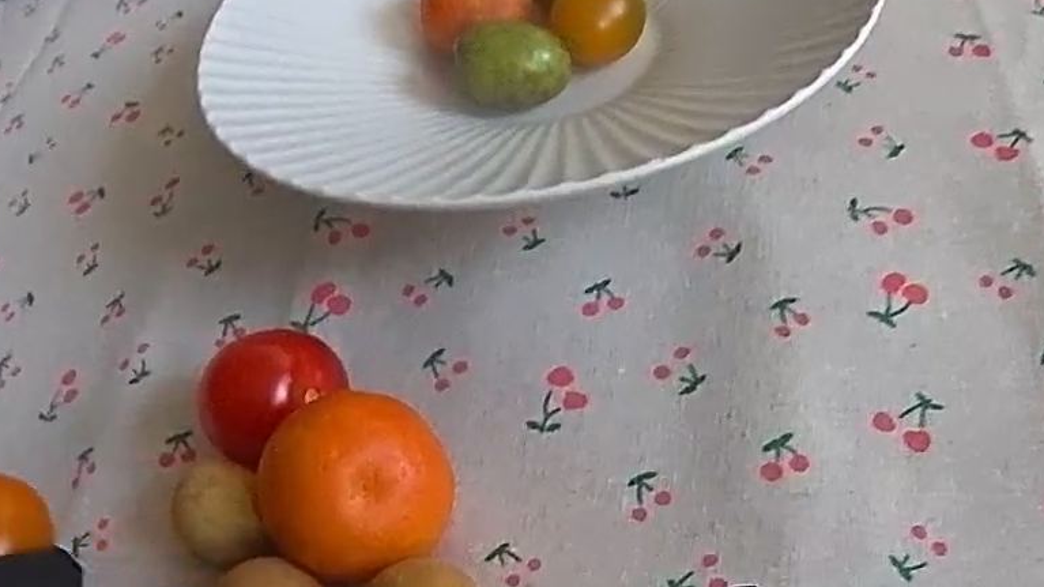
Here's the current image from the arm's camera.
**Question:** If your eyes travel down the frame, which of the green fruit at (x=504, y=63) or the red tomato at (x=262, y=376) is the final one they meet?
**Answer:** the red tomato

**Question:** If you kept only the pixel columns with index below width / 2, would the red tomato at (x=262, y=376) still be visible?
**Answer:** yes

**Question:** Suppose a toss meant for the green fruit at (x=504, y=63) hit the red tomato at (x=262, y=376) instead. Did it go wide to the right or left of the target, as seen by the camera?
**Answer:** left

